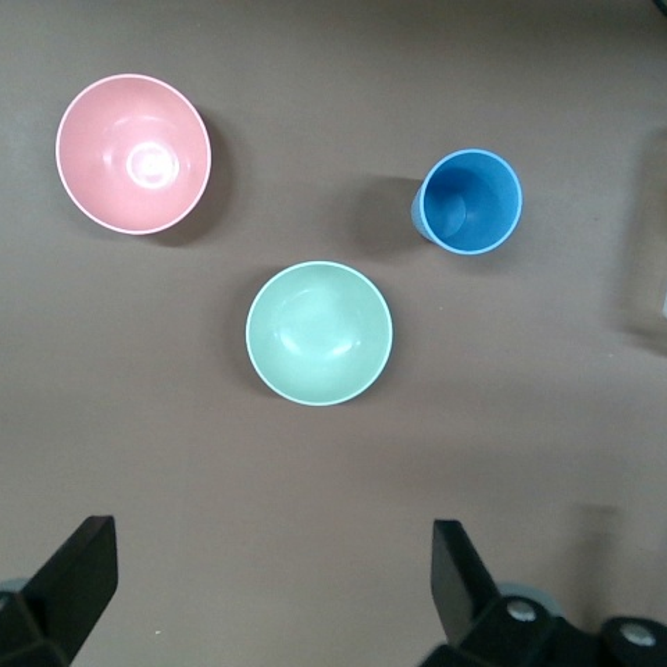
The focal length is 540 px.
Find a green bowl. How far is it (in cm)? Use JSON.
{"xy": [318, 323], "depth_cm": 54.5}
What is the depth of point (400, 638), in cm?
60.8
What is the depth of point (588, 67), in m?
0.517
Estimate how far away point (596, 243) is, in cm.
54.3
